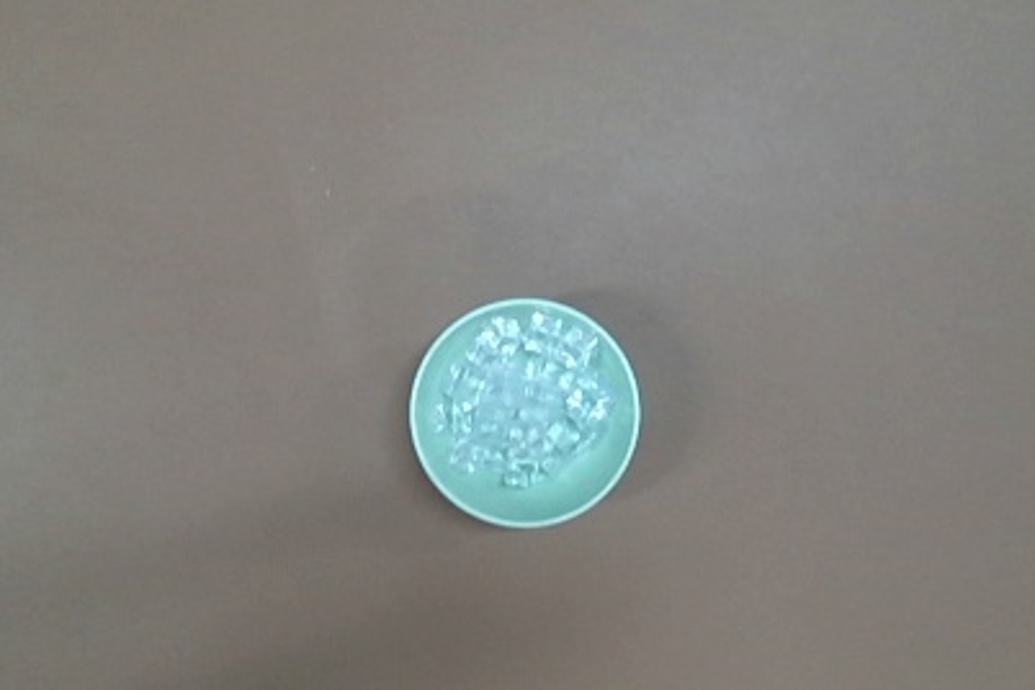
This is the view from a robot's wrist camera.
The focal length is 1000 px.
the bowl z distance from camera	60.5 centimeters.
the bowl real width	13.6 centimeters.
